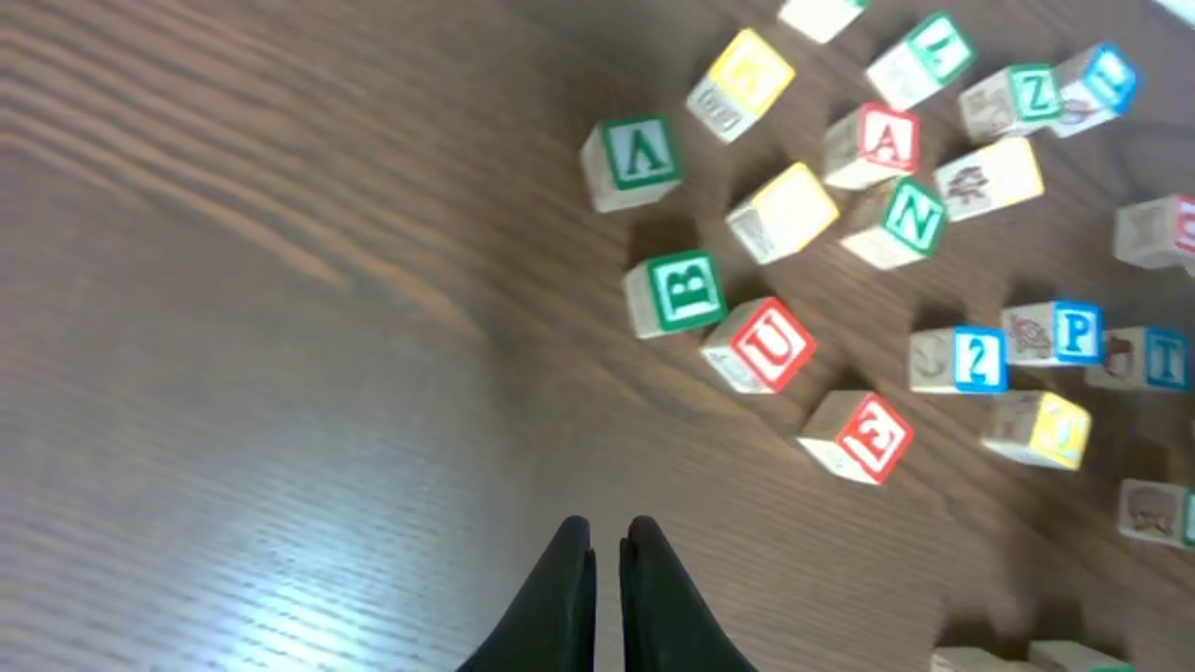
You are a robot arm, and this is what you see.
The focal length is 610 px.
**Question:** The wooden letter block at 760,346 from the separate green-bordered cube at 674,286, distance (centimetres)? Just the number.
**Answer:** 4.5

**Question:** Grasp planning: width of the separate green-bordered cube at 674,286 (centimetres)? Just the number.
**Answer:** 3.8

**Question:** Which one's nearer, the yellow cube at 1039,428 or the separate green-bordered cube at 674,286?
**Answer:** separate green-bordered cube

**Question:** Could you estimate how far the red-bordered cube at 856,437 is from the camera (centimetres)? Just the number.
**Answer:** 26.1

